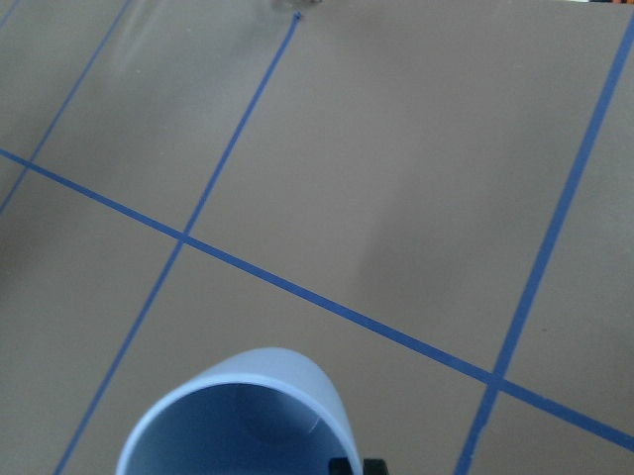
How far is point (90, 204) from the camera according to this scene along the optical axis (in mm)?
679

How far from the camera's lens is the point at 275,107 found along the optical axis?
599mm

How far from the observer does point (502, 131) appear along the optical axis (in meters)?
0.463

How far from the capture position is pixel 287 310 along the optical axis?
0.487 meters

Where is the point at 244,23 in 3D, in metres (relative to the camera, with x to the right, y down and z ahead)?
(-0.110, -0.320, 0.685)

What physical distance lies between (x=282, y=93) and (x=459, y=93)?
0.228 metres

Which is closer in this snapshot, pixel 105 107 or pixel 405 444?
pixel 405 444

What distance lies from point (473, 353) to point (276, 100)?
39.6cm

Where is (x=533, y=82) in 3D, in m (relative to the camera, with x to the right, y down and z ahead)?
(0.222, -0.158, 0.469)

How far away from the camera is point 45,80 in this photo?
2.824 feet

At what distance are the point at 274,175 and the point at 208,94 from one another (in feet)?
0.642

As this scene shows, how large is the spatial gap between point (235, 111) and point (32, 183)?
1.296 ft

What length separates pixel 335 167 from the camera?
52.9 cm

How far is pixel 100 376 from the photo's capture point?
557 mm

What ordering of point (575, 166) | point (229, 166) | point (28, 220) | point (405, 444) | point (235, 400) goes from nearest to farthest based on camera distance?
point (235, 400) < point (405, 444) < point (575, 166) < point (229, 166) < point (28, 220)

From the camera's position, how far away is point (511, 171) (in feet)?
1.459

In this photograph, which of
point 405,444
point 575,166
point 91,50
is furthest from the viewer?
point 91,50

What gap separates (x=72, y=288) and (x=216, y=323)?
0.828 ft

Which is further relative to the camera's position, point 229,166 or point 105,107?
point 105,107

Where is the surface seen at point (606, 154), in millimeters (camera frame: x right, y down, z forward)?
(264, -74, 415)

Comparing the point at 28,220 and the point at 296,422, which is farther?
the point at 28,220

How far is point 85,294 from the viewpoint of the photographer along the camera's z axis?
2.024 ft

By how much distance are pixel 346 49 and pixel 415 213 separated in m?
0.253
